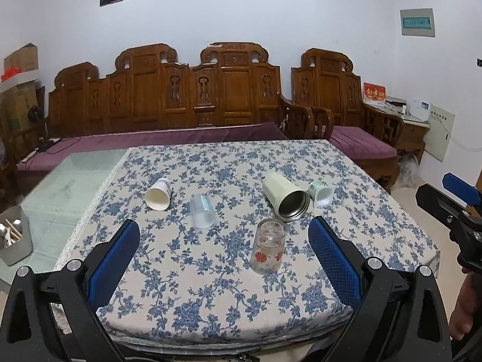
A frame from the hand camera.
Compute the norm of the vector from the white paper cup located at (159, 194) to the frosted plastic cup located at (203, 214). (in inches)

5.7 inches

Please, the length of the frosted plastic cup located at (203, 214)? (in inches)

3.4 inches

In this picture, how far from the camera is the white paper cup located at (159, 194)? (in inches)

21.0 inches

